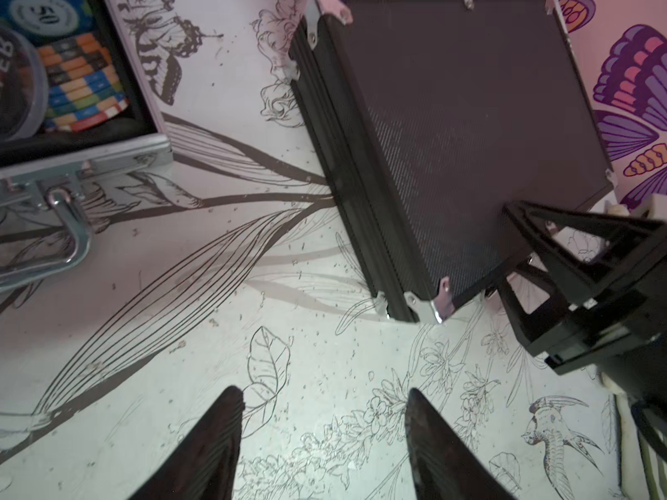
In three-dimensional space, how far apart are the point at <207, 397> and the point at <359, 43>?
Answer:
22.5 centimeters.
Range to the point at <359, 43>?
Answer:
17.5 centimeters.
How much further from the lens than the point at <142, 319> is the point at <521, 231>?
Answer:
4.8 centimeters.
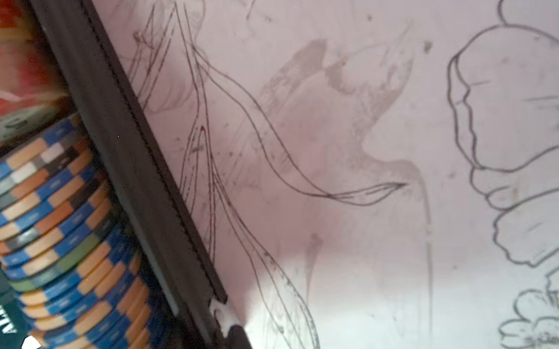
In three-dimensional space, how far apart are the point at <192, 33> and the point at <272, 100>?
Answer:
3.5 centimeters.
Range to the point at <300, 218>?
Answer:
11.8 centimeters.
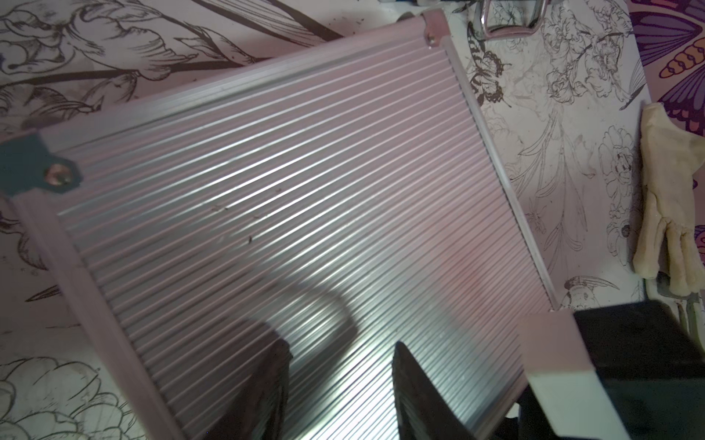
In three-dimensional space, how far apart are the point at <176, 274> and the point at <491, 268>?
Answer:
15.2 centimeters.
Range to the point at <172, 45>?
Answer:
14.6 centimeters.
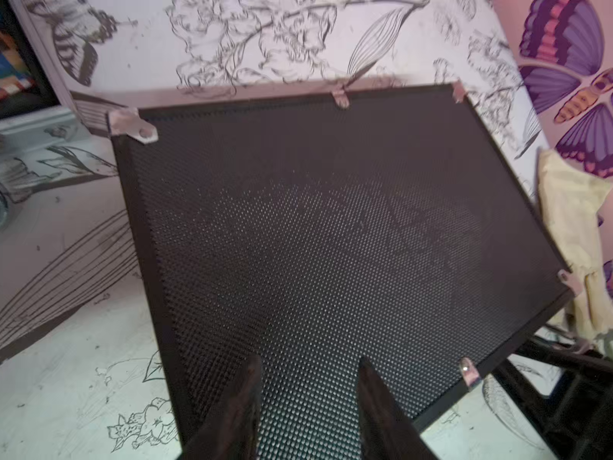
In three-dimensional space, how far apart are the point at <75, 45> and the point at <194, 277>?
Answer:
19.7 centimeters.
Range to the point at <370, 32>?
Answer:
30.7 centimeters.
